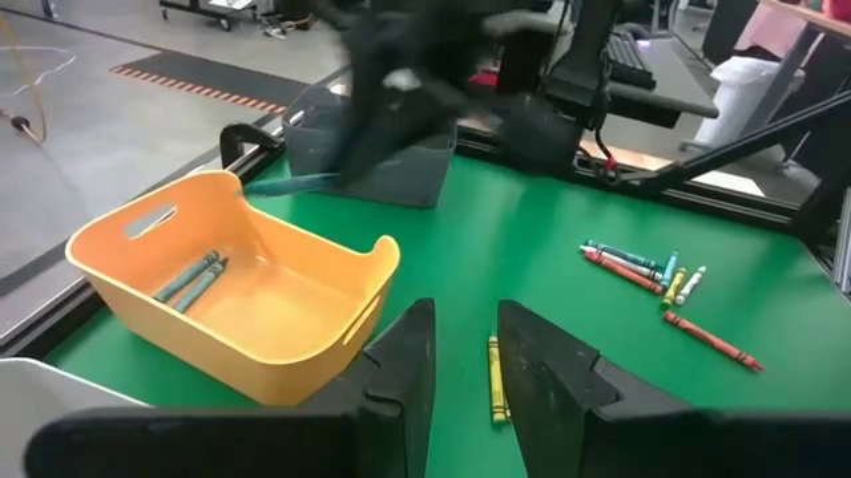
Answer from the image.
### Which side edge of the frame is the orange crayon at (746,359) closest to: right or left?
right

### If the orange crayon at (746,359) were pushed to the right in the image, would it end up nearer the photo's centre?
no

